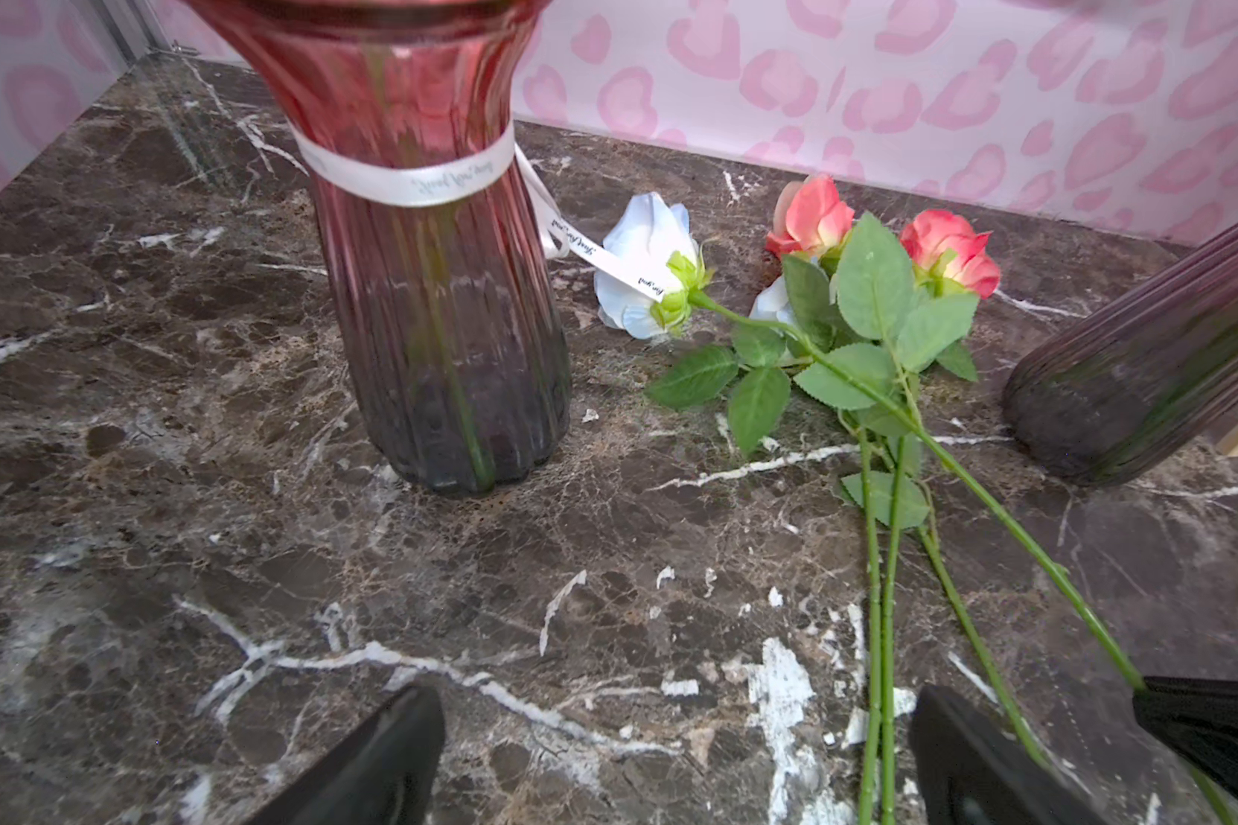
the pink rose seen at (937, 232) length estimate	3.0 inches.
